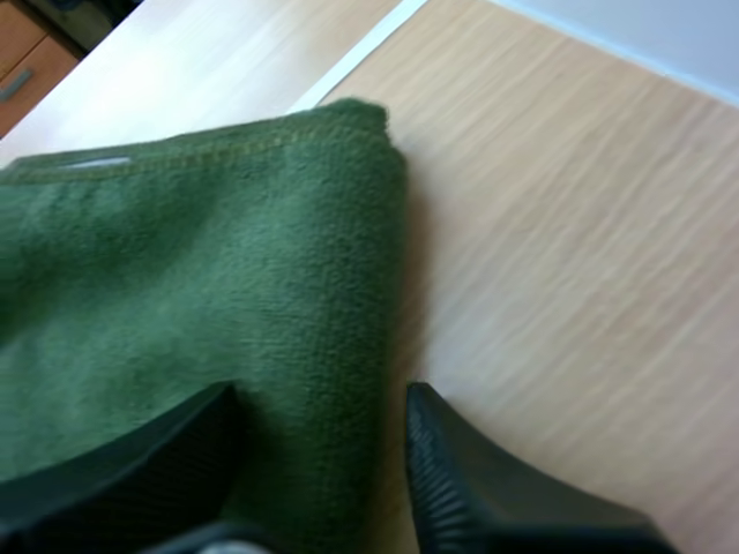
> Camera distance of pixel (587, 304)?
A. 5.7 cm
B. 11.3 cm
B.
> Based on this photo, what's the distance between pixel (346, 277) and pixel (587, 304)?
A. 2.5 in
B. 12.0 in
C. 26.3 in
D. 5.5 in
A.
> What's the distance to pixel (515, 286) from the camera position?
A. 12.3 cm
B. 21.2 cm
A.
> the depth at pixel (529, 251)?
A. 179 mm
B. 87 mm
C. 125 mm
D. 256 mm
C.
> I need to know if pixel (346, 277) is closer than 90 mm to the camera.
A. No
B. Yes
A.
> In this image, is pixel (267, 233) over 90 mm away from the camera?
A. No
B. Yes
B.
